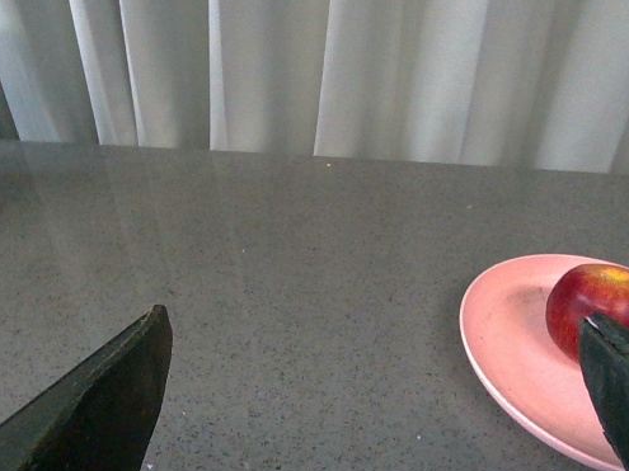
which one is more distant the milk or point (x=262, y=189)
I'd need a view that shows the milk, and this one doesn't.
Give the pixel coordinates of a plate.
(x=515, y=342)
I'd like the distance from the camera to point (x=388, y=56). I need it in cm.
65.9 centimeters
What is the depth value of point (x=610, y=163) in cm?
69.5 centimeters
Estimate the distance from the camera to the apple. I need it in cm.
36.3 centimeters
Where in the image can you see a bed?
This photo doesn't show any bed.
